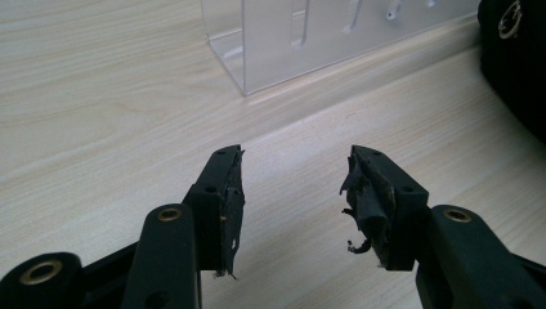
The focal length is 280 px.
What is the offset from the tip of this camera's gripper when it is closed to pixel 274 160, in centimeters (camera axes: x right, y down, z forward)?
(-0.9, -0.4, 5.2)

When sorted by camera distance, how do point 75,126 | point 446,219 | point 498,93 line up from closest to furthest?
point 446,219 < point 75,126 < point 498,93

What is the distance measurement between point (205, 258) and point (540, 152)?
0.722 feet

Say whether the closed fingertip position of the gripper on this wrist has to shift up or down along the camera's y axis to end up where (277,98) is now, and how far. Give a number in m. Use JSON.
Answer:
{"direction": "up", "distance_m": 0.046}

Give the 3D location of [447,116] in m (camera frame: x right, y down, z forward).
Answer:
(0.120, -0.026, 0.192)

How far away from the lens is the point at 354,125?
0.599 ft

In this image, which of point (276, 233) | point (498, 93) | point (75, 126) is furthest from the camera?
point (498, 93)

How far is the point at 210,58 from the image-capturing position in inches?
8.17

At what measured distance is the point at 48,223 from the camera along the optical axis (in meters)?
0.14

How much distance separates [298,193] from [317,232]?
0.92 inches

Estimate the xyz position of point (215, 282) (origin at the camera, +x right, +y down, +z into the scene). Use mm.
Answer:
(-27, 59, 129)

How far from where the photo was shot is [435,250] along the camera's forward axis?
0.07m

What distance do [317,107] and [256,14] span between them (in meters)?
0.07

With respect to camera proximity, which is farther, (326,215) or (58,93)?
(58,93)

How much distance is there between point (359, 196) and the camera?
9.2 centimetres

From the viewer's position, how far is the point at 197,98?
0.19 metres

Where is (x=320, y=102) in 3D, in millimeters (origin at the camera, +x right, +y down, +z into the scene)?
(32, -36, 191)

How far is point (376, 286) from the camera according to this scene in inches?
5.21

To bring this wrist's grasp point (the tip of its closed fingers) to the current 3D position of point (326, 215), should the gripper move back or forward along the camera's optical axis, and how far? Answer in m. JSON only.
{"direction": "forward", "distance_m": 0.036}

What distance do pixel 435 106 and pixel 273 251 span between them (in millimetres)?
152

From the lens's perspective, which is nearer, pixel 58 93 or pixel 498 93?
pixel 58 93

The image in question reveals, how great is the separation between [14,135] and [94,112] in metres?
0.04

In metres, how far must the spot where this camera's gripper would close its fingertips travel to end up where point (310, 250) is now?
0.05

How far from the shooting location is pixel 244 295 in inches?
5.00

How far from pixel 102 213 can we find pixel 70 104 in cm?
8.3

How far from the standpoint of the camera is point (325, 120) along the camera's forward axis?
0.18 m

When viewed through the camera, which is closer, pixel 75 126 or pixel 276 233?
pixel 276 233
